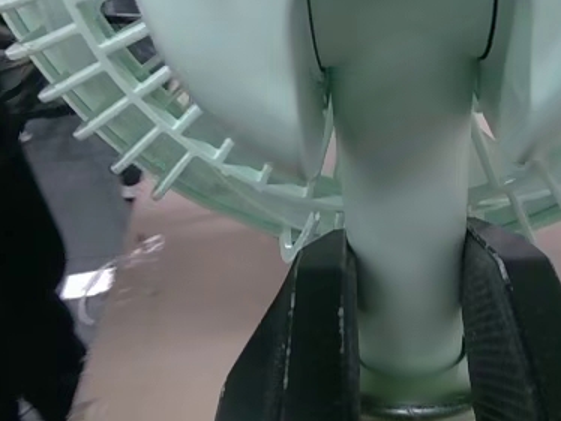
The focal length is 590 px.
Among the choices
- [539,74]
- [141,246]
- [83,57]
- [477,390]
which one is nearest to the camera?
[539,74]

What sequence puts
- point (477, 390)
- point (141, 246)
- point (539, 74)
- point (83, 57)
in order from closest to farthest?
point (539, 74), point (477, 390), point (83, 57), point (141, 246)

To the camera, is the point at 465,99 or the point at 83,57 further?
the point at 83,57

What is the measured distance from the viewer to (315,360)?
6.5 centimetres

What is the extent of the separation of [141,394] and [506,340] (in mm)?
218

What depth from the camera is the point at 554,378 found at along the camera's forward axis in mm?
59

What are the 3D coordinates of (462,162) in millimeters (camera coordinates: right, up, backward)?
(24, 6, -75)

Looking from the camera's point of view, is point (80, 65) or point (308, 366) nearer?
point (308, 366)

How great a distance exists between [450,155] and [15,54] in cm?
7.3

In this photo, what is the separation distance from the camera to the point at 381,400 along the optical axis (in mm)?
97

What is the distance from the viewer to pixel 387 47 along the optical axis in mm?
63

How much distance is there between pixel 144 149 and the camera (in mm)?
103

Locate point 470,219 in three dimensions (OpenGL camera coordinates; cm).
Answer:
(2.9, -0.1, -8.8)

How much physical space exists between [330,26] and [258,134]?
14mm

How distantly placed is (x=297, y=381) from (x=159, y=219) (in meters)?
0.305

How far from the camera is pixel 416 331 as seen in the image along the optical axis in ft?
0.295

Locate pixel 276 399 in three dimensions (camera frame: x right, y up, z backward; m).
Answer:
(0.000, -0.020, -0.064)

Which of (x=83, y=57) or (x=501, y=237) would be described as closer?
(x=501, y=237)

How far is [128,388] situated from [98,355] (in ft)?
0.095

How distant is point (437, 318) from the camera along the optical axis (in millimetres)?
89

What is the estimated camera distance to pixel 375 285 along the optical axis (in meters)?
0.086

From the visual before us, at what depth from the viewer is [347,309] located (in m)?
0.070
